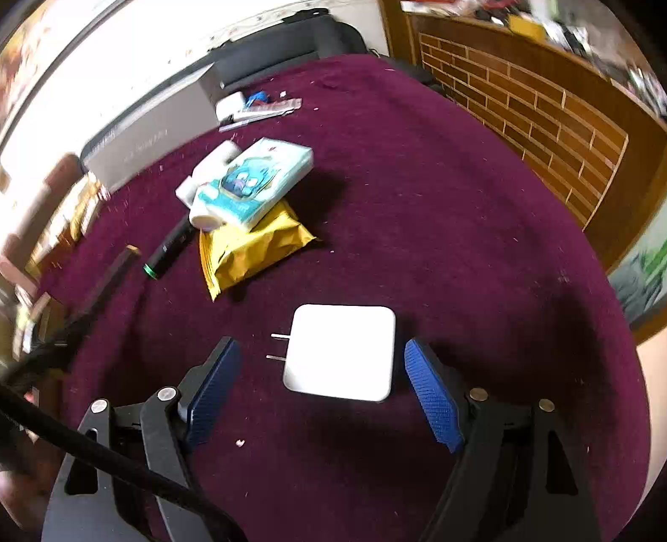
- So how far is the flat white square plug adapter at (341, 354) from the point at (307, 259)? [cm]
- 7.8 centimetres
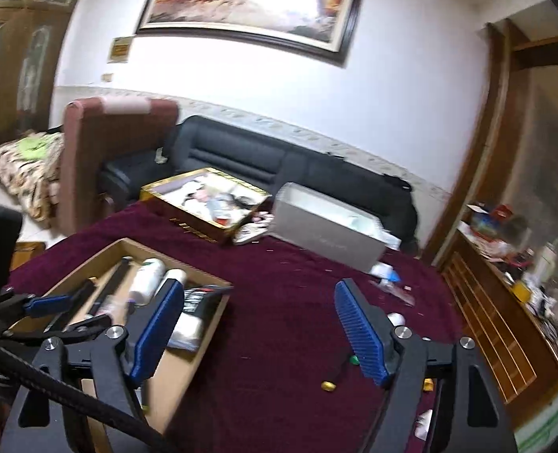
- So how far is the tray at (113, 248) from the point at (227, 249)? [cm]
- 22.8 centimetres
